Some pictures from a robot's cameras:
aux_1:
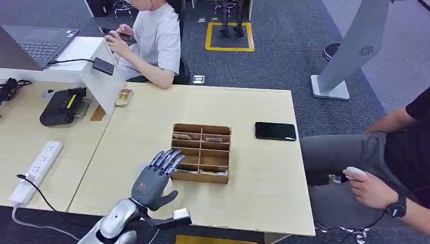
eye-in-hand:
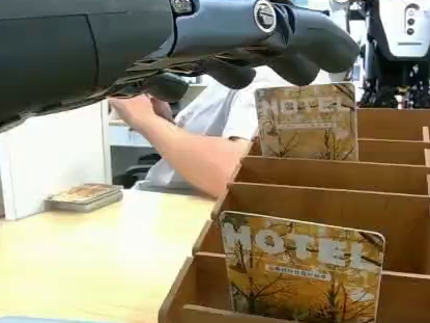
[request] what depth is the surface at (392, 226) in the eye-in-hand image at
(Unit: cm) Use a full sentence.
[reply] The distance between the camera and the surface at (392, 226) in the eye-in-hand image comes out to 20.1 cm.
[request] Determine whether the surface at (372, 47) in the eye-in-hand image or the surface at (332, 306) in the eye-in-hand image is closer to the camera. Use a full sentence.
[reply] Weighing the surface at (372, 47) in the eye-in-hand image against the surface at (332, 306) in the eye-in-hand image for camera distance, the nearer is the surface at (332, 306) in the eye-in-hand image.
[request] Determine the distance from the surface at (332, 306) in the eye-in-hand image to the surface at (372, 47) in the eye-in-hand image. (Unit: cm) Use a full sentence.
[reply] The surface at (332, 306) in the eye-in-hand image and the surface at (372, 47) in the eye-in-hand image sit about 175.8 cm from each other.
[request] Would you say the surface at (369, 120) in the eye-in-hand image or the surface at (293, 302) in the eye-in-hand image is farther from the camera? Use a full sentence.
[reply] Of the pair the surface at (369, 120) in the eye-in-hand image and the surface at (293, 302) in the eye-in-hand image, the one farther out is the surface at (369, 120) in the eye-in-hand image.
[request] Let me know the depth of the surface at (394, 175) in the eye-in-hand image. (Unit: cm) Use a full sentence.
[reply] From where the picture was taken, the surface at (394, 175) in the eye-in-hand image is about 22.0 cm away.
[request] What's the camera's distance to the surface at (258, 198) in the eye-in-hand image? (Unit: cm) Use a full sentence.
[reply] The z-distance from the camera to the surface at (258, 198) in the eye-in-hand image is 22.3 cm.
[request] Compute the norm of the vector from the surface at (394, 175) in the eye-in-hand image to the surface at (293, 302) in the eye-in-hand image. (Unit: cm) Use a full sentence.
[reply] The direct distance between the surface at (394, 175) in the eye-in-hand image and the surface at (293, 302) in the eye-in-hand image works out to 9.9 cm.
